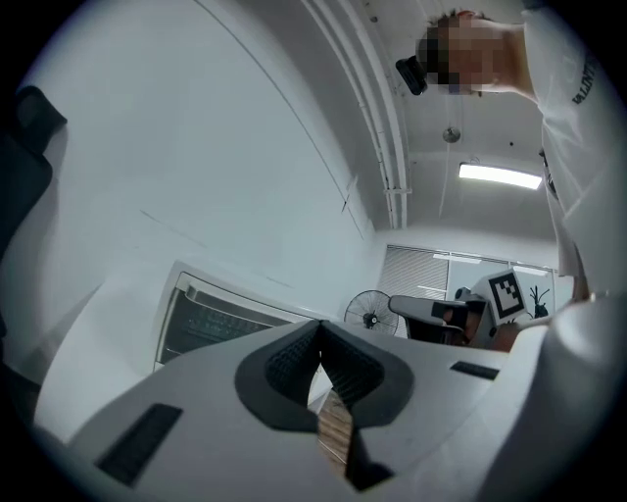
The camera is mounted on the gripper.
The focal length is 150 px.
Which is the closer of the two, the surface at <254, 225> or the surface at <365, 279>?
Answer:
The surface at <254, 225>, by the look of it.
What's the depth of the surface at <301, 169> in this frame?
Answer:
Somewhere near 100.8 cm.
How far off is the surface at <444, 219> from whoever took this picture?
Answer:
Approximately 215.2 cm.
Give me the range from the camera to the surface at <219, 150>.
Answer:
It's 55.0 cm away.
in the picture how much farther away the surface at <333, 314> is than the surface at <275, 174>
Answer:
Approximately 81.2 cm.
